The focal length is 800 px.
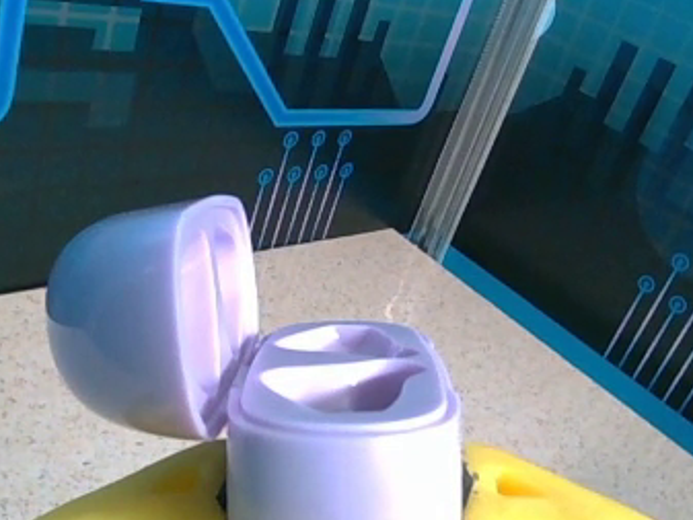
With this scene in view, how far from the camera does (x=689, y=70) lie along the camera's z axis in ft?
2.51

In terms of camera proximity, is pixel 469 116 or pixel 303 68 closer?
pixel 303 68

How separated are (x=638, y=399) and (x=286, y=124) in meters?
0.45

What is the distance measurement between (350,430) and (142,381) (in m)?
0.02

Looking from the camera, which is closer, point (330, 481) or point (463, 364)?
point (330, 481)

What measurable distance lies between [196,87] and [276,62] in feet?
0.27

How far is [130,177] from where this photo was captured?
661 millimetres

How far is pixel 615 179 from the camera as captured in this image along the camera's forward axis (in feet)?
2.75

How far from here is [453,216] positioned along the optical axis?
973 millimetres

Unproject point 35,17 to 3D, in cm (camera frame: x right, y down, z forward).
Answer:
(-21.1, -16.5, 53.0)

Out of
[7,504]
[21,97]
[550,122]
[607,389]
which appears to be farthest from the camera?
[550,122]

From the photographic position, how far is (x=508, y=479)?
0.08 meters

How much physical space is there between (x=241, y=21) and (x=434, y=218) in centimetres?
41.2

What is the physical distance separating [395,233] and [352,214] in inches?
3.09

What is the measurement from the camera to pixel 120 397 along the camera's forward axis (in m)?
0.08

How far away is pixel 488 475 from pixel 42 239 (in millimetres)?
609

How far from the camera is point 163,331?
7.6 centimetres

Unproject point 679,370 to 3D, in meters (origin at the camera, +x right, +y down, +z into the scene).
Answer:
(0.336, 0.111, 0.819)

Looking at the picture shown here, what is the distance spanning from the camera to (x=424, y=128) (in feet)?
2.94

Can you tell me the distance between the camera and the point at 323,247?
34.16 inches

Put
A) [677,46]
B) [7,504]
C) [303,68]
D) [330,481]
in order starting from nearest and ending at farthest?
[330,481]
[7,504]
[303,68]
[677,46]

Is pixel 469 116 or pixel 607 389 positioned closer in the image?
pixel 607 389

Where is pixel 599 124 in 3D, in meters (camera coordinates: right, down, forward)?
(0.267, -0.144, 0.841)
